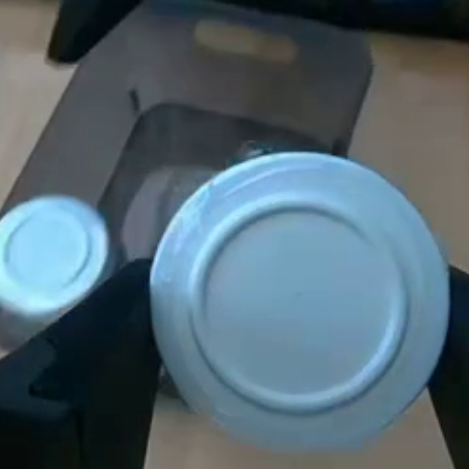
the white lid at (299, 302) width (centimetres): 4.4
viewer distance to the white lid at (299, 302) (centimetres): 8.8
